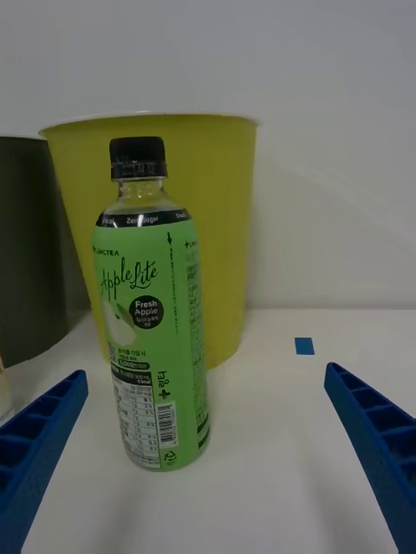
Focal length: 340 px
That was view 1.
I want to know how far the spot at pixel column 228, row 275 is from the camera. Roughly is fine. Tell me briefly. Estimated at 13 in.
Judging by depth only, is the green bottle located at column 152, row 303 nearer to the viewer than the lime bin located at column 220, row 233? Yes.
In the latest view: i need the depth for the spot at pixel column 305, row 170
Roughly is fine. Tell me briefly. Roughly 16 in.
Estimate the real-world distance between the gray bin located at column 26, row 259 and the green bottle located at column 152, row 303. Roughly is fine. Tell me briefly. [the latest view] Straight line: 9 in.
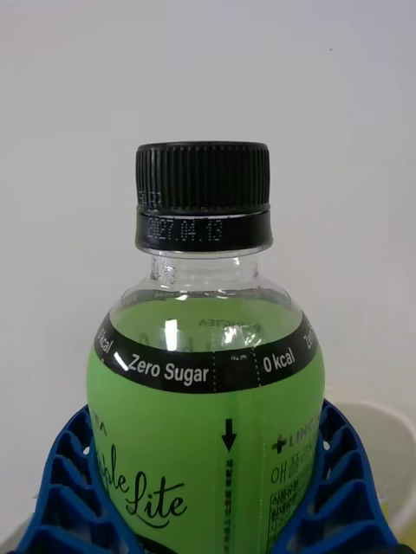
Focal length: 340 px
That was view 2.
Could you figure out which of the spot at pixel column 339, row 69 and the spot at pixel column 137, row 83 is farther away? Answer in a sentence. It's the spot at pixel column 137, row 83.
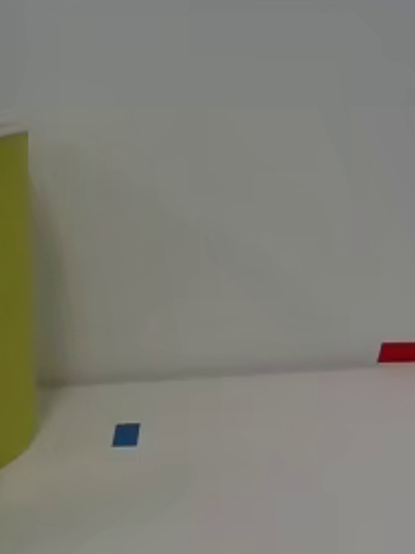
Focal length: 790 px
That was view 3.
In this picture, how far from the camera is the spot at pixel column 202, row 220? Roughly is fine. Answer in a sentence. The depth is 26 in.
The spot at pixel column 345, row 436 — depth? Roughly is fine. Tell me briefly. Roughly 23 in.
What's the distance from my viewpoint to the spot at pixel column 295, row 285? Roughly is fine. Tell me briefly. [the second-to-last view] 13 in or so.
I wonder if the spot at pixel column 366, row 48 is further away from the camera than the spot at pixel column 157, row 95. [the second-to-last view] No.
